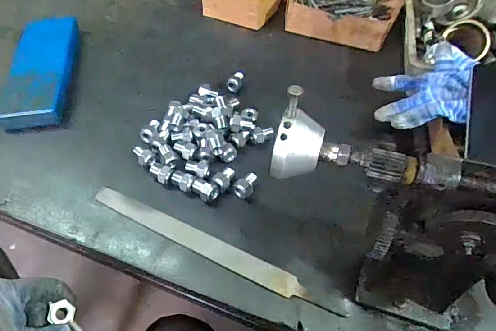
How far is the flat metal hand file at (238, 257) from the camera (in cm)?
39.5
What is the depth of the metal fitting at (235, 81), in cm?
54.0
